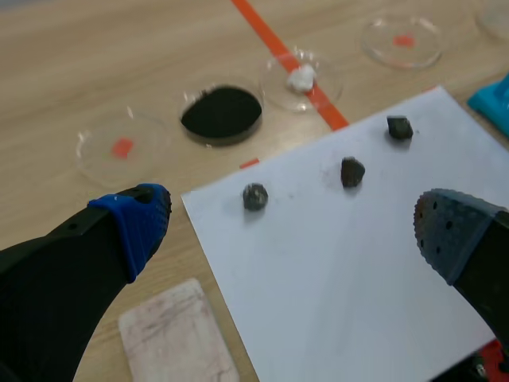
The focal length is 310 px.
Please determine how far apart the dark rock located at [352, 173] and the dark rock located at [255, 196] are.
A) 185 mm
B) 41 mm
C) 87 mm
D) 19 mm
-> C)
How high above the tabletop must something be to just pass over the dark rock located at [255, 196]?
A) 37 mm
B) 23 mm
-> B)
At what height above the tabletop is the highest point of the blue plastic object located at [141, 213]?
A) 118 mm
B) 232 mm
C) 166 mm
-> C)
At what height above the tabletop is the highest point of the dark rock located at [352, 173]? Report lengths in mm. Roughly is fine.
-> 17 mm
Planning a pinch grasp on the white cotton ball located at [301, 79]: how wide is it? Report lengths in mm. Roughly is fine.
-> 26 mm
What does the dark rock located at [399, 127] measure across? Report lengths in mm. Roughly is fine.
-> 21 mm
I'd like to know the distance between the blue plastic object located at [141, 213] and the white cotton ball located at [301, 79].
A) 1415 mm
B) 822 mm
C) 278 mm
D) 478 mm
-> C)
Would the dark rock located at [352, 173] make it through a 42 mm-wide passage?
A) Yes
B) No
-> A)
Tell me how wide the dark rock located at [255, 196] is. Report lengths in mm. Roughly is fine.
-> 21 mm
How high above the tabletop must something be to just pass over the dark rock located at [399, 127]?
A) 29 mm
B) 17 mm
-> B)
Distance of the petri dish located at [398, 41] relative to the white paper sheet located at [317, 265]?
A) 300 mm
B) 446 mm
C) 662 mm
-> A)
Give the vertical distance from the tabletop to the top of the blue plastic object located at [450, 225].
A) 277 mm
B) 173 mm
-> B)
